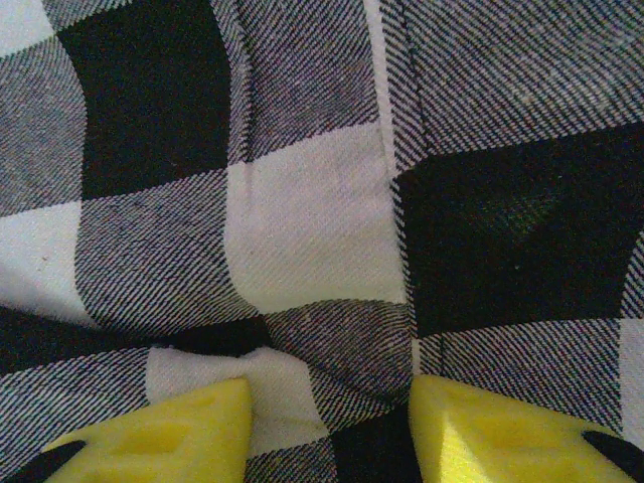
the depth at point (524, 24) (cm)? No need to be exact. Approx. 8 cm.
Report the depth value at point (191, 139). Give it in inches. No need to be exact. Approx. 4 in.
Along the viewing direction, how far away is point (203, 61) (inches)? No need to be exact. Approx. 3 in.
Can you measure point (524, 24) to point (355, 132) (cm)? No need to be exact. Approx. 4 cm.
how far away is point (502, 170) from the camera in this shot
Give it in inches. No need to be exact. Approx. 3 in.
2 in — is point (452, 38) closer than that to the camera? No.
